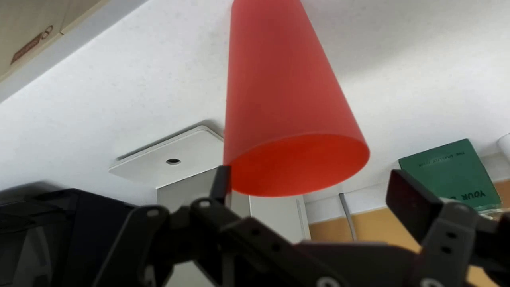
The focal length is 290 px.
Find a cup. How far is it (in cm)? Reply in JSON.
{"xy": [278, 87], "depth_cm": 15.6}
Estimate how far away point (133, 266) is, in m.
0.08
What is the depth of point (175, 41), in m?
0.27
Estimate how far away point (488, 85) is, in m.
0.38
